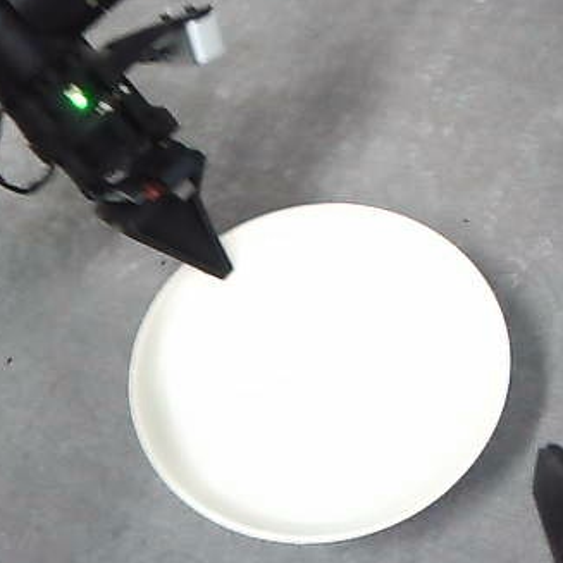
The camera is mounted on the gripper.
the white plate at (314, 391) forward offset from the gripper tips along the approach axis ... 28 cm
the white plate at (314, 391) left-right relation to gripper ... right
